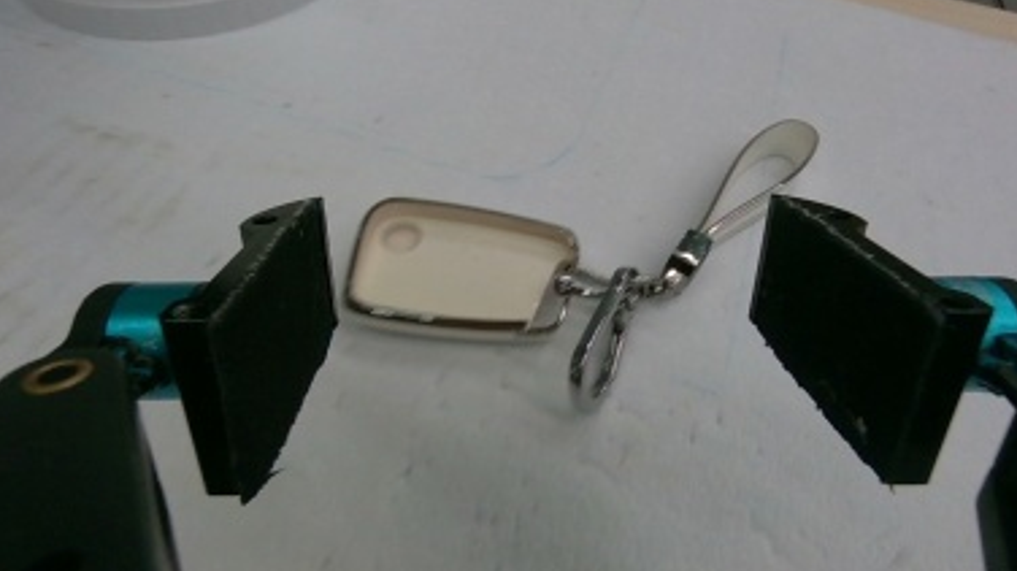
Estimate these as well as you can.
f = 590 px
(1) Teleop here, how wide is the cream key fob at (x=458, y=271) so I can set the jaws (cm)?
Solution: Looks like 4.0 centimeters.
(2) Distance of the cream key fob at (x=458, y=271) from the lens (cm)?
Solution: 17.5 centimeters, roughly.
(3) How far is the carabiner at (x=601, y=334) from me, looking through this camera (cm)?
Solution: Close to 16.4 centimeters.
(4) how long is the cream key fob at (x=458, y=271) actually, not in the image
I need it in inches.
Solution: I make the cream key fob at (x=458, y=271) about 2.3 inches.
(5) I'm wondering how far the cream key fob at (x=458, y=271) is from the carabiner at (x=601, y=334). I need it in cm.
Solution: Straight line: 4.5 centimeters.
